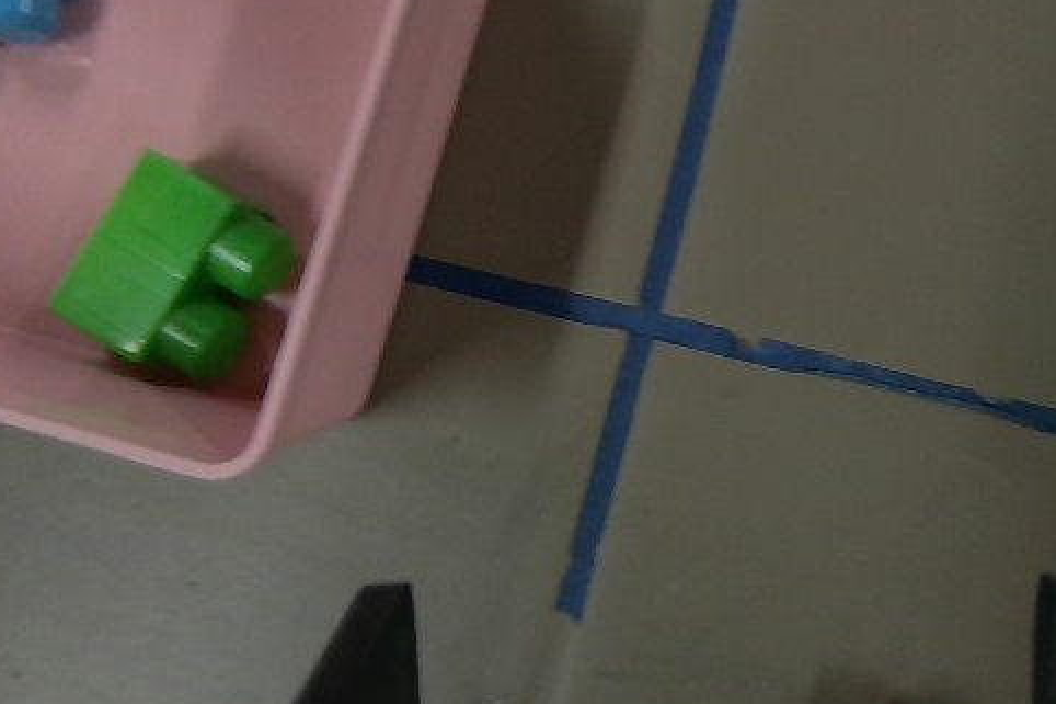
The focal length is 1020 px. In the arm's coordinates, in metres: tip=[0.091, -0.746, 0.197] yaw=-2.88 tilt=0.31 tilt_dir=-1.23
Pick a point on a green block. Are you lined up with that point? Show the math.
Green block: at (161, 279)
Going straight down, the gripper lands at: (699, 513)
Gap right in the picture ≈ -0.178 m
Gap up in the picture ≈ 0.082 m
Picture right, in the arm's axes = (cos(yaw), sin(yaw)) = (cos(-2.88), sin(-2.88)) = (-0.966, -0.259)
Picture up, in the arm's axes = (-sin(yaw), cos(yaw)) = (0.259, -0.966)
Move = gap right × picture right + gap up × picture up = -0.178 × (-0.966, -0.259) + 0.082 × (0.259, -0.966) = (0.193, -0.033) m
Target = tip + move = (0.091, -0.746) + (0.193, -0.033) = (0.284, -0.779) m
Distance to move = √(0.193² + (-0.033)²) = 0.196 m
Lined up (within 0.02 m)? 0.196 ≥ 0.02, so no
